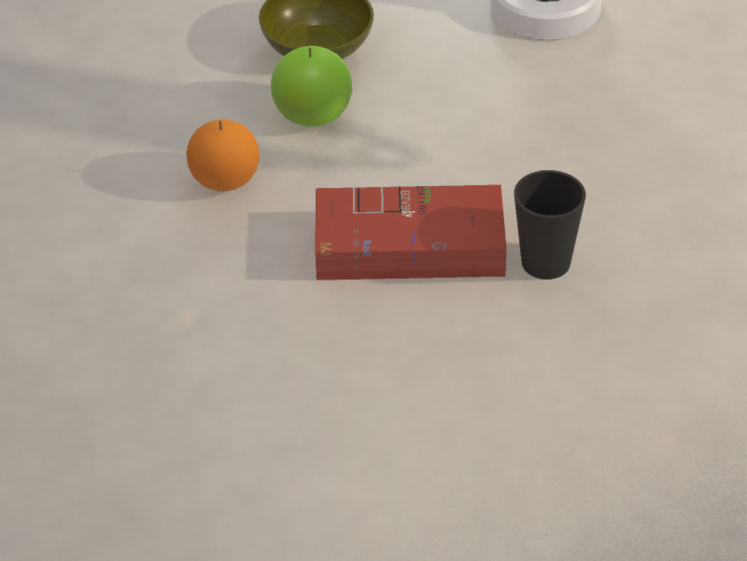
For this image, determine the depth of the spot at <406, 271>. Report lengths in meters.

approx. 2.07 meters

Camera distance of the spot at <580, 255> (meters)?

approx. 2.10 meters

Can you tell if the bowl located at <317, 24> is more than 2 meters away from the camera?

yep

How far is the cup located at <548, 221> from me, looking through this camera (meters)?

approx. 2.01 meters

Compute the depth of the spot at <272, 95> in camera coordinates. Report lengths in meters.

approx. 2.22 meters

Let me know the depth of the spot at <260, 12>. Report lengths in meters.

approx. 2.31 meters

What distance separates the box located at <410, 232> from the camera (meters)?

approx. 2.07 meters

